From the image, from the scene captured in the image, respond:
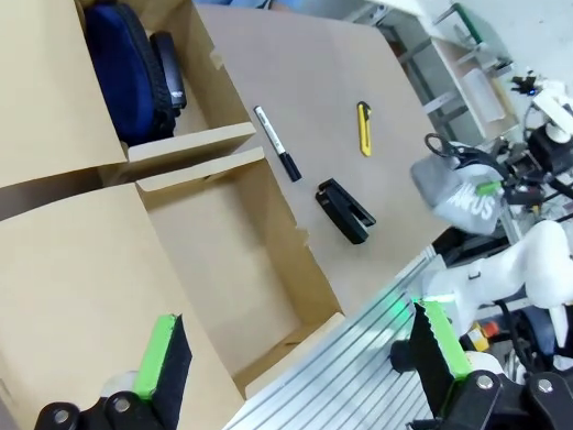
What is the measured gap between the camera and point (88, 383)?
258 mm

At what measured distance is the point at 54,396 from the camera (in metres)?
0.234

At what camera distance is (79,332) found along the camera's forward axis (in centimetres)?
27.2

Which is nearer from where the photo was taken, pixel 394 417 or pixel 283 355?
pixel 283 355

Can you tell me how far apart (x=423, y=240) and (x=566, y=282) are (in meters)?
0.342

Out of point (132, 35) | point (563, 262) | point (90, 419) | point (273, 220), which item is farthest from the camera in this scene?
point (563, 262)

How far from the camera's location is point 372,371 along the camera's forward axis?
31.88 inches

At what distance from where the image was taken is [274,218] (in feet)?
1.707

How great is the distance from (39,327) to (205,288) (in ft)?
0.793

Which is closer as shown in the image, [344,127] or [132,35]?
[132,35]

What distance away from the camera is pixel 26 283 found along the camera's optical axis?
25.5 cm

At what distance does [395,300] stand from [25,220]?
840 mm

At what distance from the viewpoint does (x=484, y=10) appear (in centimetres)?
258.2

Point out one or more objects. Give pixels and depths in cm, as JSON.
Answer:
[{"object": "yellow utility knife", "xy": [364, 129], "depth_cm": 82.0}]

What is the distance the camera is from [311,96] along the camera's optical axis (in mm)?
751

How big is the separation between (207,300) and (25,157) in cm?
27.0

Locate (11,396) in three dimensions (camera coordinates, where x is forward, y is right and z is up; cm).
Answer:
(20.3, -18.5, -12.2)

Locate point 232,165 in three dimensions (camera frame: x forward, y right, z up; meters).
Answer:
(0.457, -0.062, 0.057)
